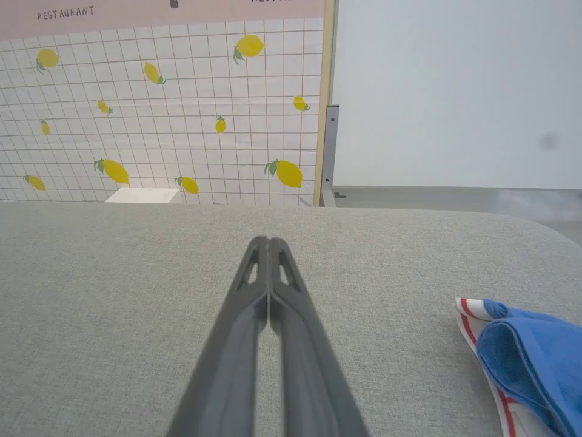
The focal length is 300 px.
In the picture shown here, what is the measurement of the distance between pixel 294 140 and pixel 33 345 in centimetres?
78.7

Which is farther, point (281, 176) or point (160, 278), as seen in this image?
point (281, 176)

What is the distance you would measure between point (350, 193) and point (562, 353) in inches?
39.68

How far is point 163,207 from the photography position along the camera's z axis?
0.457m

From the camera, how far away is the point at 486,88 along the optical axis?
0.991m

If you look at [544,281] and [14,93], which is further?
[14,93]

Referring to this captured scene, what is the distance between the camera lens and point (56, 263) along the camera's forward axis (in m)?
0.322

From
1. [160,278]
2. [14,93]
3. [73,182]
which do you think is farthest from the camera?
[73,182]

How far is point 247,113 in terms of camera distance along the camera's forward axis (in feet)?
2.823

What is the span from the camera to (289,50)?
0.775 m

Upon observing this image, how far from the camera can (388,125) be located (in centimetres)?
105.7

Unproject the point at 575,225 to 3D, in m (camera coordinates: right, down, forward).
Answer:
(1.095, 0.027, 1.232)

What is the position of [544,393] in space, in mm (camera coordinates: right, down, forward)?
(149, 103, 185)

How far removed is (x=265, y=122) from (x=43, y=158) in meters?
0.801

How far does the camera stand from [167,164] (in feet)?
3.119

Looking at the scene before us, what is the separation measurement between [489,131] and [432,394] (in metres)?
1.095

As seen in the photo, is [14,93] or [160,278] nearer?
[160,278]

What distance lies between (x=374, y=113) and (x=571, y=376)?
0.955m

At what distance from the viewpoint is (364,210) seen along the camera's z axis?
463mm

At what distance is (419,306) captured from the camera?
0.953 ft

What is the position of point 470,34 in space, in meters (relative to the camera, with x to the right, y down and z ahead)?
(0.526, -0.540, 0.915)

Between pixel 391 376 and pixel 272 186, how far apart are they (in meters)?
0.797

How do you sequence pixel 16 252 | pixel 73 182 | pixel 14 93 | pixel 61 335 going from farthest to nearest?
pixel 73 182 > pixel 14 93 > pixel 16 252 > pixel 61 335
